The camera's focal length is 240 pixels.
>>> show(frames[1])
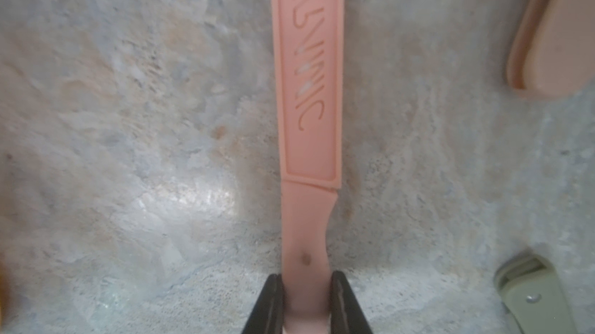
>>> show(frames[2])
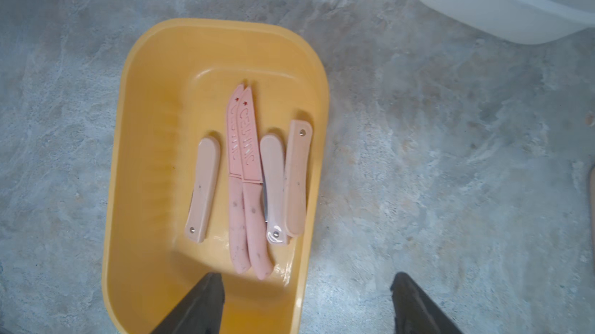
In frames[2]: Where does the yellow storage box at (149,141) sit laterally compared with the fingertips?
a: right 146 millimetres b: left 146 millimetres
b
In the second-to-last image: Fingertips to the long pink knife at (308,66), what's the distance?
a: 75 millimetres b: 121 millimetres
a
